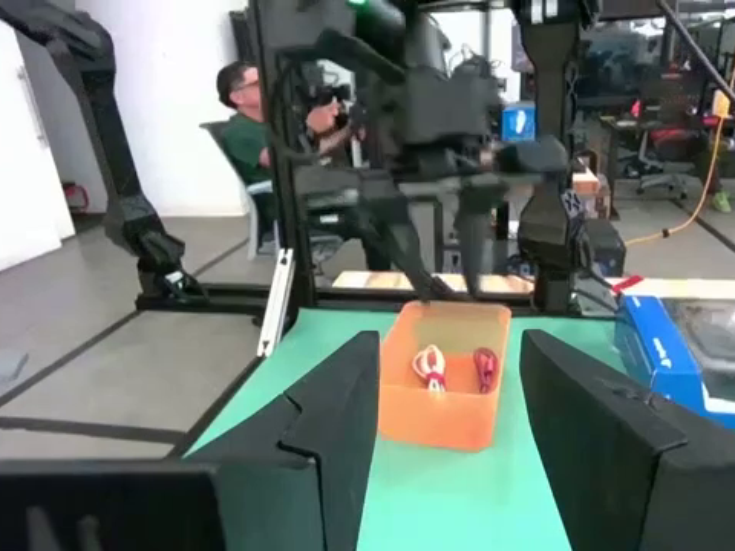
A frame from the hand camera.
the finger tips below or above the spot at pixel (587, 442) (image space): above
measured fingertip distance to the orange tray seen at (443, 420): 35.3 centimetres
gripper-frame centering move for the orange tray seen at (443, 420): right 1.3 centimetres and down 22.4 centimetres
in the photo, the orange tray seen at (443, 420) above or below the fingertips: below
